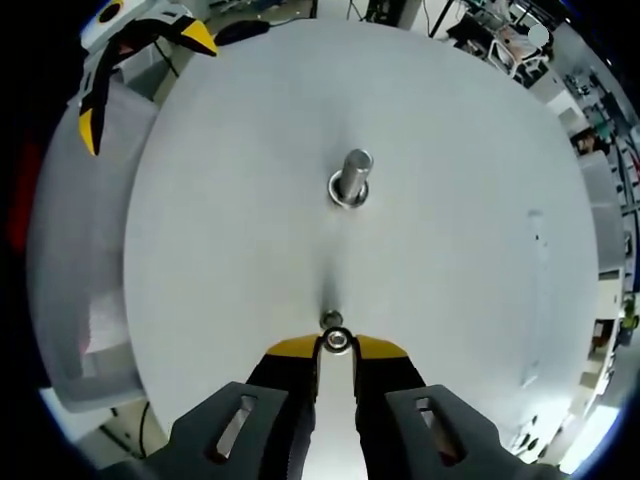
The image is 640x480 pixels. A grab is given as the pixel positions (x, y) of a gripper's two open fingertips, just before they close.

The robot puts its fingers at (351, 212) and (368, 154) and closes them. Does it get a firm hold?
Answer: Yes

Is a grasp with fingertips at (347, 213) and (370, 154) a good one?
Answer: Yes

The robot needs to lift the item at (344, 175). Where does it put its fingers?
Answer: [[327, 170], [375, 189]]

